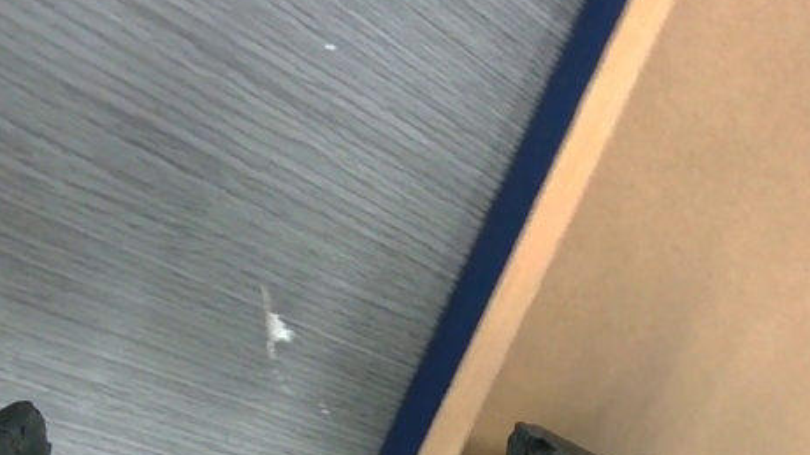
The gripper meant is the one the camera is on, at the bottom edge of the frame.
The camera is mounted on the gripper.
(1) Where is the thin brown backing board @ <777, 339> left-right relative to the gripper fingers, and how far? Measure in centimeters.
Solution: It comes to 20.1 cm to the right.
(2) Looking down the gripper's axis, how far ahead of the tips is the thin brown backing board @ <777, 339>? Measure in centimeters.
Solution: Close to 11.5 cm.
